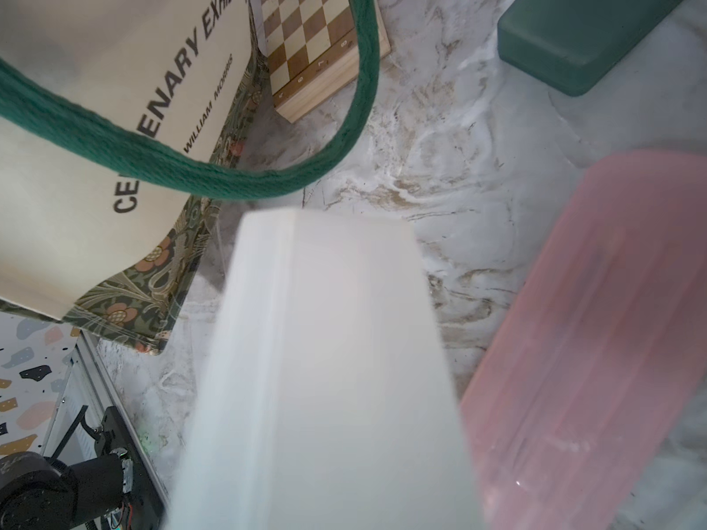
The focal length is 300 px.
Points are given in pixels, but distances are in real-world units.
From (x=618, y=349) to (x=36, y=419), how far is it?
0.876m

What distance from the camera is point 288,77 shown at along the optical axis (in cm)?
29.4

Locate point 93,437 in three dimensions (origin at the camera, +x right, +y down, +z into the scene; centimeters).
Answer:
(-38.4, 23.6, 39.9)

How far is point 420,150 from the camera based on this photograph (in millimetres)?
247

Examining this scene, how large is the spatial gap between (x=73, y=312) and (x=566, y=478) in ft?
1.045

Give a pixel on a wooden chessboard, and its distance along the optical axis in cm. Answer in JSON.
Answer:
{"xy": [318, 56], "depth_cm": 27.8}

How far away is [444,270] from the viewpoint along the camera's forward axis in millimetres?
224

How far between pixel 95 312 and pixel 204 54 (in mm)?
190

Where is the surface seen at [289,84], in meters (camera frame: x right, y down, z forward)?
(-0.065, -0.170, 0.292)

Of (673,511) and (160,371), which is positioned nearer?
(673,511)

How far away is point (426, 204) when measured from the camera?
0.780ft

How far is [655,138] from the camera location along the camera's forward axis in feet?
0.598

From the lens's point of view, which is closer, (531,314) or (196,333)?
(531,314)

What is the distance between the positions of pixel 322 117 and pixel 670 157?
0.254 m

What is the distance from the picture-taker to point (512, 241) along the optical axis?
206 mm

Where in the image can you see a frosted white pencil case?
(327, 367)

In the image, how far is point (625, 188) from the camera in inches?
7.26

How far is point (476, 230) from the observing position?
0.218 metres
